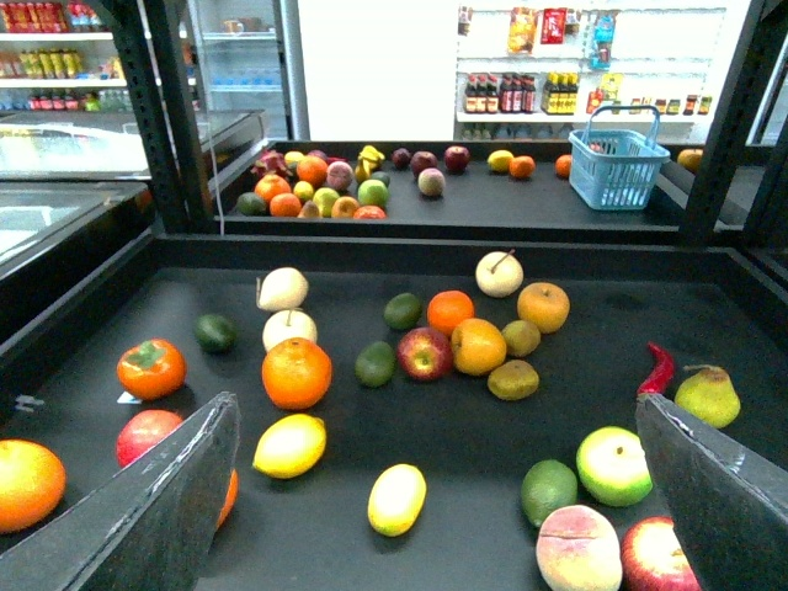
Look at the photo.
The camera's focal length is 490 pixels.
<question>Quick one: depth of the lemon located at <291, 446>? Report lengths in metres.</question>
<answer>I'd say 0.576 m.</answer>
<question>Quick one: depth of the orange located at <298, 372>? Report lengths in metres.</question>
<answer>I'd say 0.660 m.</answer>
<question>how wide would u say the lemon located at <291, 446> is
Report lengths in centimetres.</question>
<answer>Around 7.5 cm, I'd say.</answer>
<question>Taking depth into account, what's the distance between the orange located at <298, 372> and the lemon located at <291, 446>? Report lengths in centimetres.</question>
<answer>roughly 11.3 cm</answer>
